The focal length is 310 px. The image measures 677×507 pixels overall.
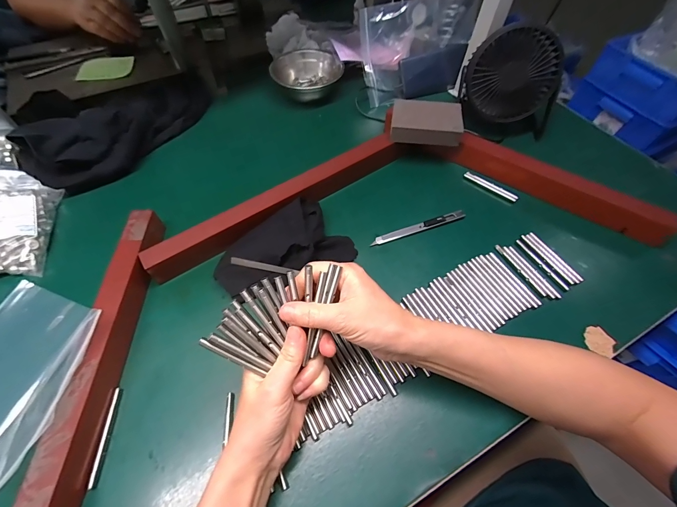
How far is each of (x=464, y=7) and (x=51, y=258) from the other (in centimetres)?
73.2

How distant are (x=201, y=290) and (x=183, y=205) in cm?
24.9

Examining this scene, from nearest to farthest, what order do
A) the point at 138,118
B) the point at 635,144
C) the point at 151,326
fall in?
the point at 151,326 → the point at 138,118 → the point at 635,144

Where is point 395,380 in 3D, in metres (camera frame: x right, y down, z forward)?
(0.056, 0.125, 0.307)

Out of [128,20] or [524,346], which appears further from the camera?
[128,20]

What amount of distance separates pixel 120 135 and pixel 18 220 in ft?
0.54

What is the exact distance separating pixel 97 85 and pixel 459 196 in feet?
2.14

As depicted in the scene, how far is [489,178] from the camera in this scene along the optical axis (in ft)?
1.47

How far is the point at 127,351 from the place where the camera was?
327 millimetres

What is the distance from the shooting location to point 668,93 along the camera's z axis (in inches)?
32.09

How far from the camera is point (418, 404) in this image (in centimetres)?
29.9

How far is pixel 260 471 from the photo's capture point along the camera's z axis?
0.23m

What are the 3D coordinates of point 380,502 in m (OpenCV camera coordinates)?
(0.034, 0.205, 0.258)

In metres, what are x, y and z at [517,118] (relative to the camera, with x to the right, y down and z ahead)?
(0.277, -0.210, 0.486)

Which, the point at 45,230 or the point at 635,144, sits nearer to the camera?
the point at 45,230

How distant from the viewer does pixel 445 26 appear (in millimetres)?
552

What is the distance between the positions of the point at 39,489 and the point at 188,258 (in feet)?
0.73

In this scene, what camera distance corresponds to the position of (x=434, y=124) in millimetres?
439

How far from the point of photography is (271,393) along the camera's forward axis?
0.23 m

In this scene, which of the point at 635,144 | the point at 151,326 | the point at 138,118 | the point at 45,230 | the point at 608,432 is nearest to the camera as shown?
the point at 608,432

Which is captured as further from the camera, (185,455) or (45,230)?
(45,230)

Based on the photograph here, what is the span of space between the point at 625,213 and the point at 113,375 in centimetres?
60.3

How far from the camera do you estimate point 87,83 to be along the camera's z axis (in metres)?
0.56
